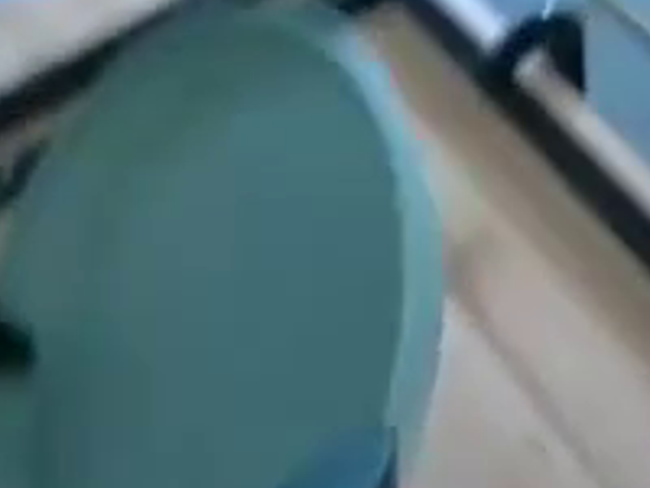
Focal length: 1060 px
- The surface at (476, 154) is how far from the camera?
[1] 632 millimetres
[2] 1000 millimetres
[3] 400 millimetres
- 1
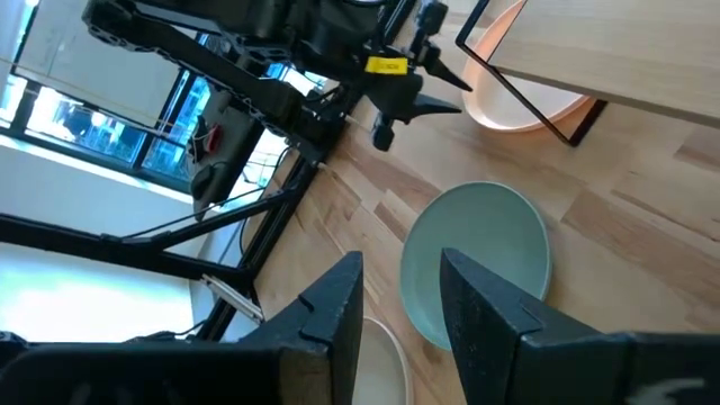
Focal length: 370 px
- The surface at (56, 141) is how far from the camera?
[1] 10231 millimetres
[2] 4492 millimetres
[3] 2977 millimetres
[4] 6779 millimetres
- 3
